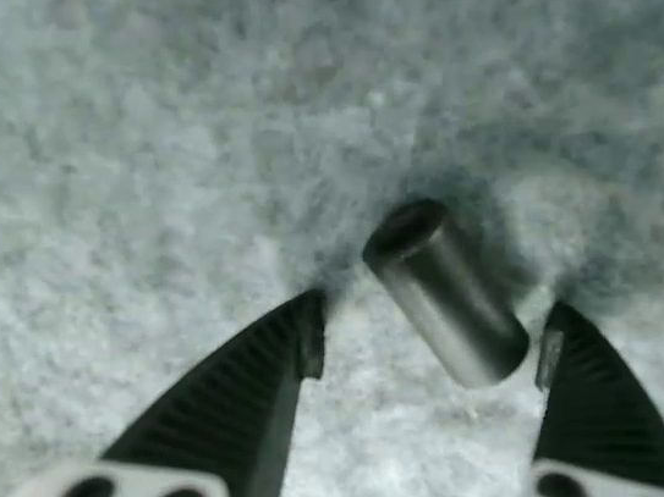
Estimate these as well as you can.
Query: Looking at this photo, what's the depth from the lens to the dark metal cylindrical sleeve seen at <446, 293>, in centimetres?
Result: About 9.7 centimetres.
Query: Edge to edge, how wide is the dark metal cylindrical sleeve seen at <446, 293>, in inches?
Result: About 0.7 inches.
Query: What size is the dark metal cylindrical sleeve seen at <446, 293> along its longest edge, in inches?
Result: About 1.5 inches.
